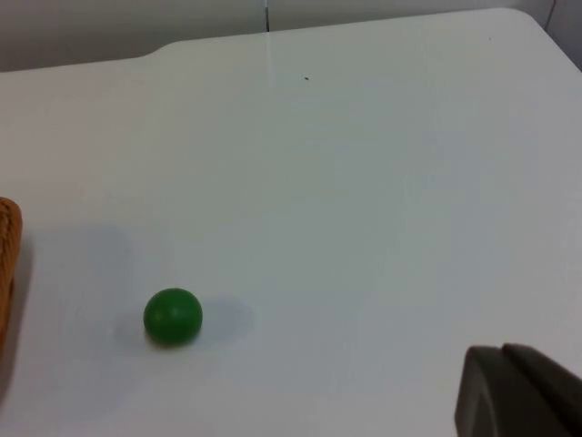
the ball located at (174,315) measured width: 4.5cm
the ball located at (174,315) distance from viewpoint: 42.0cm
